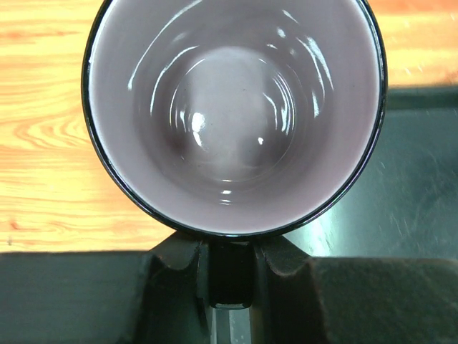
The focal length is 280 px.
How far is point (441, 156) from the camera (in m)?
0.233
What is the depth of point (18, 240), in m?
0.237
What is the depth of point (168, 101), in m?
0.129
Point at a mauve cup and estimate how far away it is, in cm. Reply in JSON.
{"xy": [234, 111], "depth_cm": 13.5}
